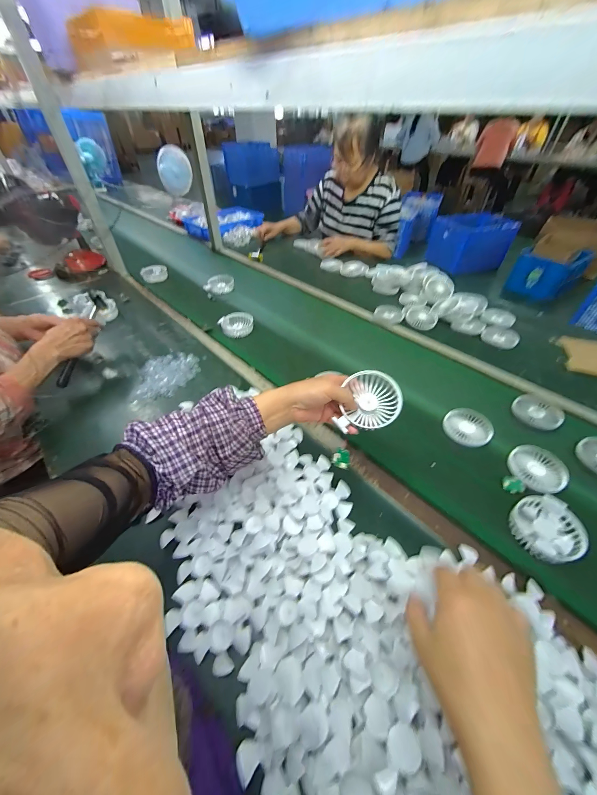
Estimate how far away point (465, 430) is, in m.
0.574
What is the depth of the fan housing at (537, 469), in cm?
52.0
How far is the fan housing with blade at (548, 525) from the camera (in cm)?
44.0
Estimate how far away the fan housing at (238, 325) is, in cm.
84.8
